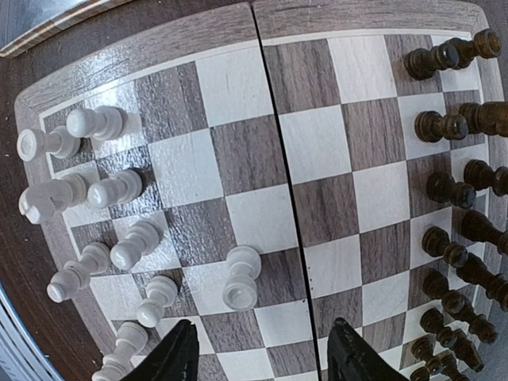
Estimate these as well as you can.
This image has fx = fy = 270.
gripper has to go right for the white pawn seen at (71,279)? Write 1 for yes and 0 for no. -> 0
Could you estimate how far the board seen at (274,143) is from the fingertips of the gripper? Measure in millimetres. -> 77
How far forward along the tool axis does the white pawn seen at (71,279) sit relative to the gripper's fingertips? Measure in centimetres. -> 0.6
